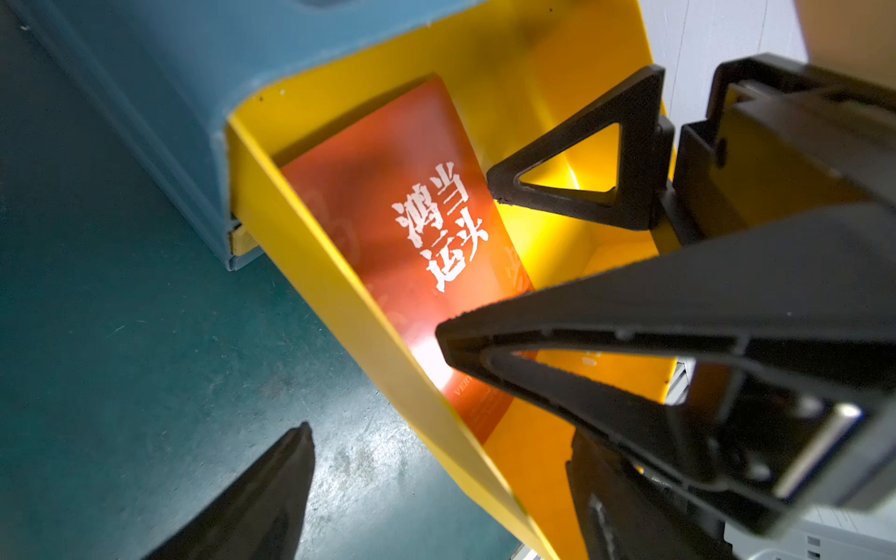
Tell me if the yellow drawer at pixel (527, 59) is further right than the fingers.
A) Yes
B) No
A)
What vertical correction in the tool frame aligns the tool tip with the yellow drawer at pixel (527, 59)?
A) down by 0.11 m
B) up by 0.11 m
B)
